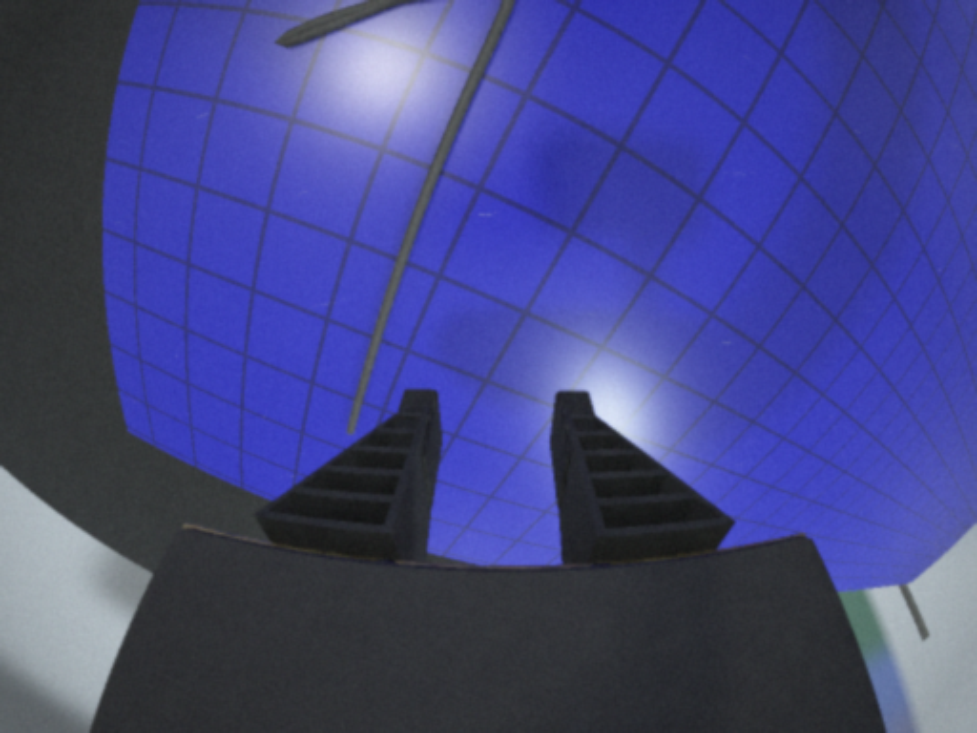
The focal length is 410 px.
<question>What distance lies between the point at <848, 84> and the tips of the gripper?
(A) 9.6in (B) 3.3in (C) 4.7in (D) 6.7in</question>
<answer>A</answer>
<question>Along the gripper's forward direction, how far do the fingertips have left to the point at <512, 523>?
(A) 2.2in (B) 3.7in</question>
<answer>B</answer>
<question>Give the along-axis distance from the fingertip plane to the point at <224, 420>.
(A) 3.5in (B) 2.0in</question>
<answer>A</answer>
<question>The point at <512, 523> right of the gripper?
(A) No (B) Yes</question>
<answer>B</answer>
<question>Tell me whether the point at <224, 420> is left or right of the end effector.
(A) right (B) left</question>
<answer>B</answer>
